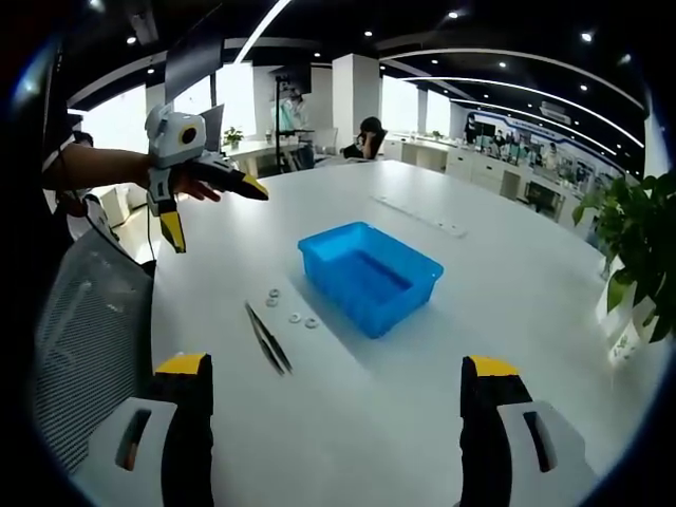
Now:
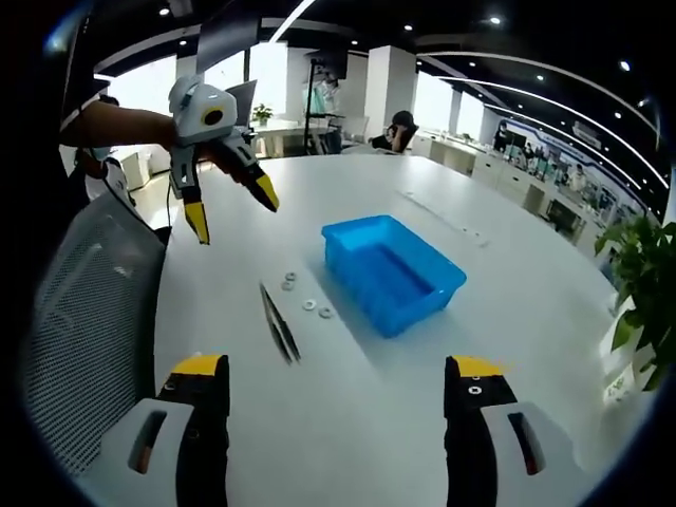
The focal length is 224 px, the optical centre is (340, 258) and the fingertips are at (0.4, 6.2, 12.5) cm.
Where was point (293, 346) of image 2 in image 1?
[283, 358]
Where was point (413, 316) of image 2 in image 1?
[397, 314]
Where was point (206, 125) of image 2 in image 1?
[183, 143]
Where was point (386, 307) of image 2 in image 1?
[369, 310]
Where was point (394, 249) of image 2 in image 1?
[371, 253]
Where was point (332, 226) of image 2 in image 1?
[307, 239]
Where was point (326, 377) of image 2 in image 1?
[319, 383]
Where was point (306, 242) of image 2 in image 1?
[286, 258]
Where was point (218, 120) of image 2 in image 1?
[193, 139]
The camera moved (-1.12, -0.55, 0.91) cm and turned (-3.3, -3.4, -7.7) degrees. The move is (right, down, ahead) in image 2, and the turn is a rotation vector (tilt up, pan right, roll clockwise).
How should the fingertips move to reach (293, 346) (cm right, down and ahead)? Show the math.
In image 1: (283, 358)
Lens distortion: too large to triangulate
Depth by eye ≈ 21.3 cm
Right of the camera ≈ -4.8 cm
Down from the camera ≈ 9.0 cm
From the fingertips = (right, down, depth) - fingertips = (-4.8, 9.0, 21.3) - (0.4, 6.2, 12.5) = (-5.2, 2.8, 8.8) cm
Is that point where the fingertips would close? no
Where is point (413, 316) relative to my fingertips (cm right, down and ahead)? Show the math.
In image 1: (397, 314)
Lens distortion: too large to triangulate
Depth by eye ≈ 22.0 cm
Right of the camera ≈ 7.7 cm
Down from the camera ≈ 6.0 cm
From the fingertips = (right, down, depth) - fingertips = (7.7, 6.0, 22.0) - (0.4, 6.2, 12.5) = (7.3, -0.2, 9.5) cm
Is that point where the fingertips would close? no
